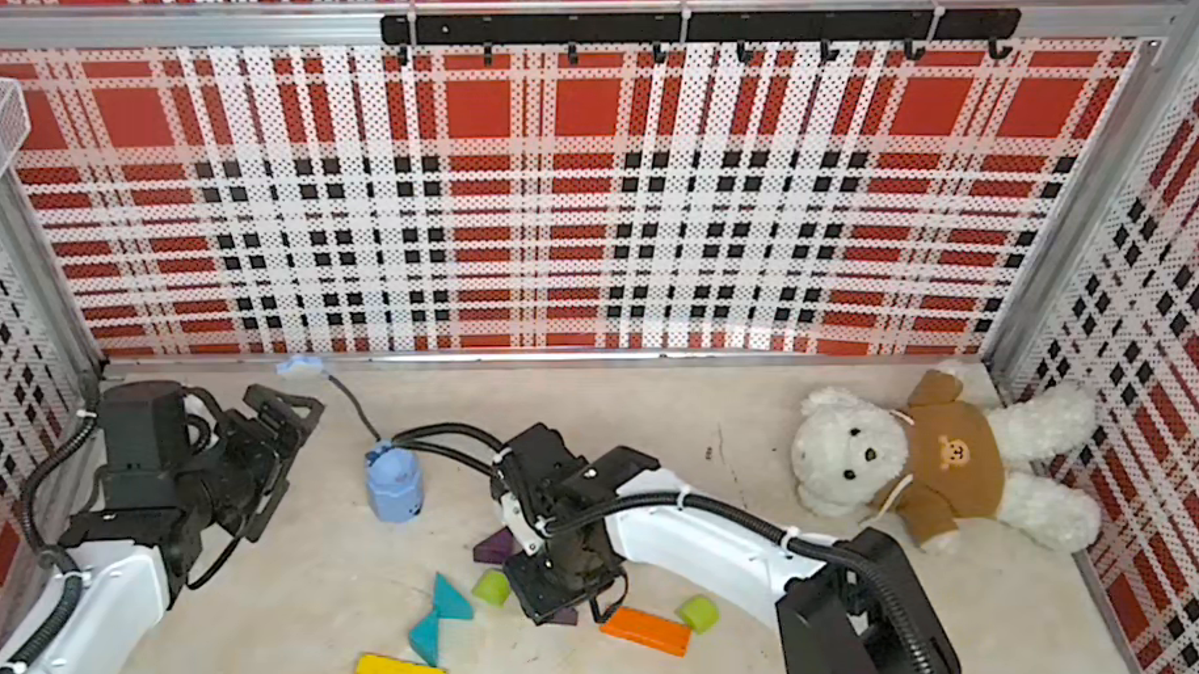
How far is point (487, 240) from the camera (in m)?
1.157
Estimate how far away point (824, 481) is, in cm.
105.8
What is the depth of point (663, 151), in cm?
105.8
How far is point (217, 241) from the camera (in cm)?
114.5
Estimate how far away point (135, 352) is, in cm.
126.2
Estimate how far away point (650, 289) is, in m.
1.223
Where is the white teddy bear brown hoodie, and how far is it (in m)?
(855, 458), 1.029 m
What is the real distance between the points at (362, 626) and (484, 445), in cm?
27.9
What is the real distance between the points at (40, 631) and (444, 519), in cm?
59.6
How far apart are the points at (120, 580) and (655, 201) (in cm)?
76.4
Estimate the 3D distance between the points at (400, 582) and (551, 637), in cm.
17.6
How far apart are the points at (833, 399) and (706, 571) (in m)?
0.523
